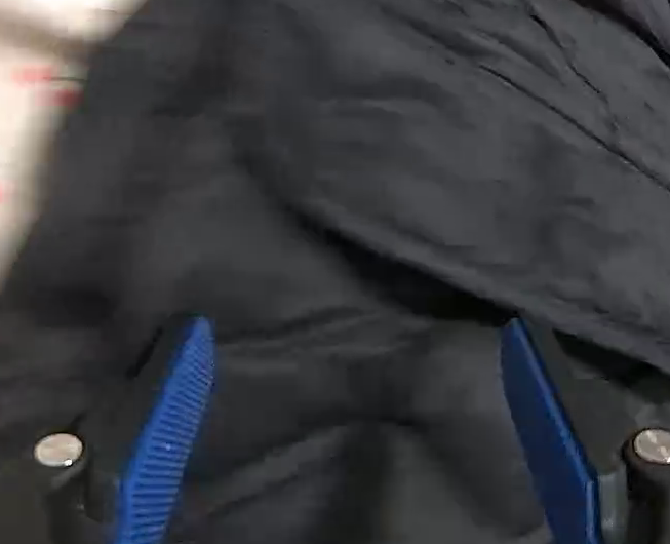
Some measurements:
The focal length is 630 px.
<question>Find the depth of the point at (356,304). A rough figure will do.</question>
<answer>About 146 mm.</answer>
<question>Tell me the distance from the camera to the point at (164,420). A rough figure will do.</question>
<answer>I'd say 89 mm.</answer>
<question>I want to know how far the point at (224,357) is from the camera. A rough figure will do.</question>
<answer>About 123 mm.</answer>
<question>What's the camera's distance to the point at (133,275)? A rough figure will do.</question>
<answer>112 mm.</answer>
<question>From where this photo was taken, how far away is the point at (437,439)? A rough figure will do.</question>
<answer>146 mm or so.</answer>
